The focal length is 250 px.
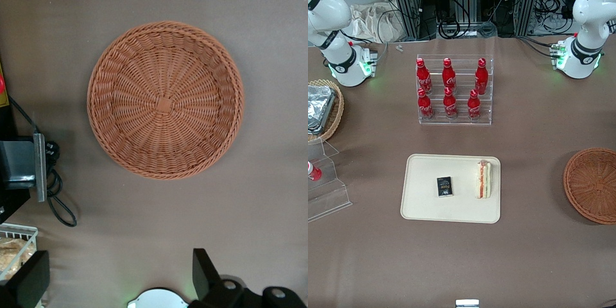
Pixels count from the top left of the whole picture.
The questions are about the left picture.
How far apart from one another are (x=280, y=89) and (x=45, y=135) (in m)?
0.512

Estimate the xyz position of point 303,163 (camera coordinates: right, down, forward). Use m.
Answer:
(0.326, 0.020, 0.535)

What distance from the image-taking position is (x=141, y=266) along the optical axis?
675 millimetres

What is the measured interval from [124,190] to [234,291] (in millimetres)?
513

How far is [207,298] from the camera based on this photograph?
0.095 m

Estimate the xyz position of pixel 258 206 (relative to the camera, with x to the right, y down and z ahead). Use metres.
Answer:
(0.246, 0.125, 0.581)

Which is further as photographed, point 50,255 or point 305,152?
point 50,255

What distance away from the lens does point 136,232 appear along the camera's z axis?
63.8cm

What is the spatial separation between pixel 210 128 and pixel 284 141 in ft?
0.533

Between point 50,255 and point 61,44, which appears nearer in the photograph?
point 61,44

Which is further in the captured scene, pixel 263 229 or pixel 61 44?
pixel 263 229

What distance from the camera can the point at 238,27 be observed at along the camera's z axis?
0.457 meters

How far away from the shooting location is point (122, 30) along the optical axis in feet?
1.566

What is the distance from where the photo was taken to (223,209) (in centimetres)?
59.1

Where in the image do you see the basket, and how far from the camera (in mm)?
(166, 98), 495 mm

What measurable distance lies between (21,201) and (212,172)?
454mm

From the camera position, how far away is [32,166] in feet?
1.731

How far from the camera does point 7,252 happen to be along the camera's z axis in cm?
64.6
